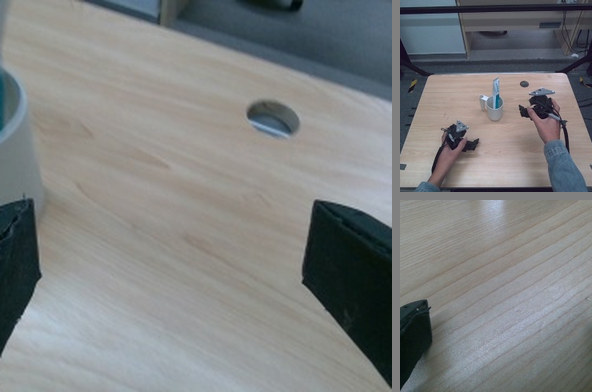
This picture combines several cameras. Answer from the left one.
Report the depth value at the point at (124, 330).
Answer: ~0.212 meters
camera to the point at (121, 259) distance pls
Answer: ~0.238 meters
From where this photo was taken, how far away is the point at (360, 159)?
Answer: ~0.341 meters
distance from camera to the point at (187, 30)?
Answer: ~1.566 meters
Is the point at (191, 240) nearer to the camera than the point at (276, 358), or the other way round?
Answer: The point at (276, 358)
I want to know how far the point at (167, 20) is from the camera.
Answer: ~1.546 meters
